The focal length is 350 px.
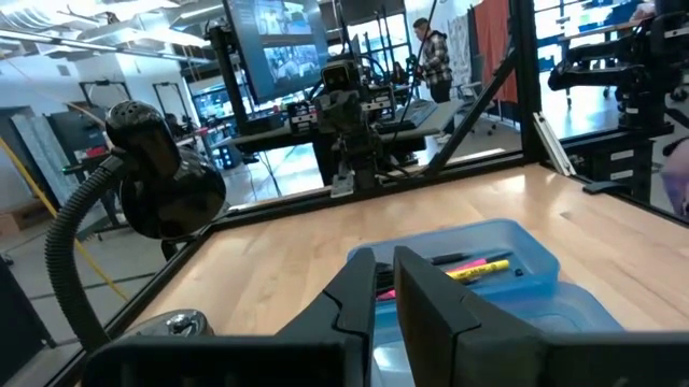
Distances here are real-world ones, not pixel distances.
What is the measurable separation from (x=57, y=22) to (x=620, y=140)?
19.311 feet

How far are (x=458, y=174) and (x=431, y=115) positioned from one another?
0.47 metres

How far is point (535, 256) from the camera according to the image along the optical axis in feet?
1.28

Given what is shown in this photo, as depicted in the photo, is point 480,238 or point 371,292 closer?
point 371,292

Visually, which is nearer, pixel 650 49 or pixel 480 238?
pixel 480 238

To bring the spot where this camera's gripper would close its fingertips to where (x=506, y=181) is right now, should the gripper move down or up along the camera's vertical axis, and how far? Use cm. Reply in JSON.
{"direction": "up", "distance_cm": 5.2}

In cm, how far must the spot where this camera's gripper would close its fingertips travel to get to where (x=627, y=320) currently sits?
32.9

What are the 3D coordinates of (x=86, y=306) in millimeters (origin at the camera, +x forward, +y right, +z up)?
(345, -260, -109)

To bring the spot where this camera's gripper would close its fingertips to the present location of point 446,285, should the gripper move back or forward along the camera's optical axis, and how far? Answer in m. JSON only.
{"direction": "back", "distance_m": 0.033}

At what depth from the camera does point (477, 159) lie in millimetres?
800

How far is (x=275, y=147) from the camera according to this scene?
132.2 cm

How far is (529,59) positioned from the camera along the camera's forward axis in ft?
2.22

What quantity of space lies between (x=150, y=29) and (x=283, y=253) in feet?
17.52

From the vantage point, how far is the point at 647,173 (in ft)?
2.44

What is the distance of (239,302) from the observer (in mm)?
493

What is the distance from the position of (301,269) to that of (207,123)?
16.143 ft

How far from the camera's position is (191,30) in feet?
15.95

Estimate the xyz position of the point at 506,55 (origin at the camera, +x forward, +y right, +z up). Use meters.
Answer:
(0.688, 0.316, 0.283)

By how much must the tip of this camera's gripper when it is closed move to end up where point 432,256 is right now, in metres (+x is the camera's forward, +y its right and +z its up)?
(0.354, 0.103, -0.059)

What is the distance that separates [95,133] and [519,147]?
537.7cm

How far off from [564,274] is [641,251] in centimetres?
9.4

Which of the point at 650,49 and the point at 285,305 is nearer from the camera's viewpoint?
the point at 285,305

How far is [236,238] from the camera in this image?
74.5 centimetres

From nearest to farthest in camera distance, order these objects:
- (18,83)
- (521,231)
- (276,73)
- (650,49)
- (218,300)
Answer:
(521,231), (218,300), (650,49), (276,73), (18,83)

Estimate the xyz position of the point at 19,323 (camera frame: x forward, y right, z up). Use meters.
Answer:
(2.045, -1.936, -0.742)

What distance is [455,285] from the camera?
77 millimetres

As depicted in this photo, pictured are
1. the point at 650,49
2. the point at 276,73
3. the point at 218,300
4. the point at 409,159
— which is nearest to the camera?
the point at 218,300
